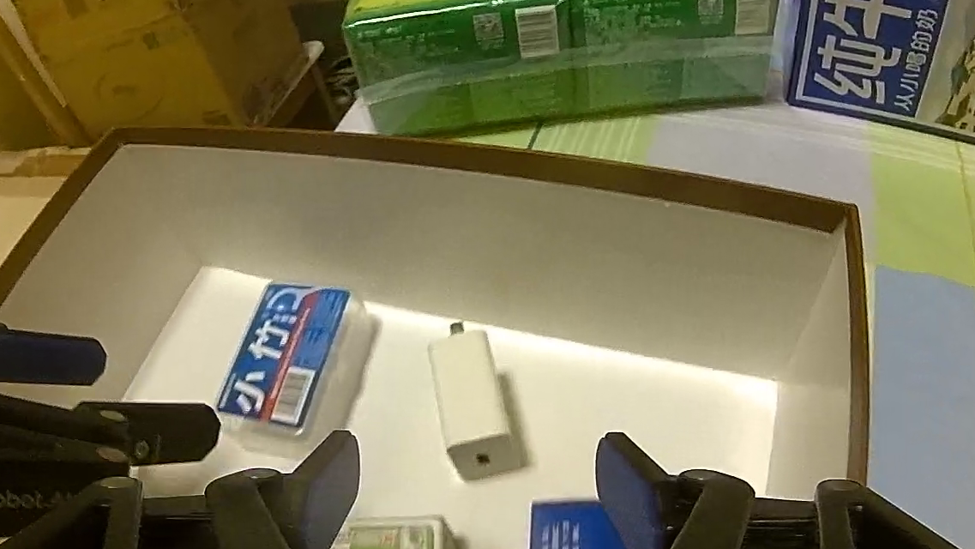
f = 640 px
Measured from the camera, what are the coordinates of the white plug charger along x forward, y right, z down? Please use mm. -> [253, -2, 45]
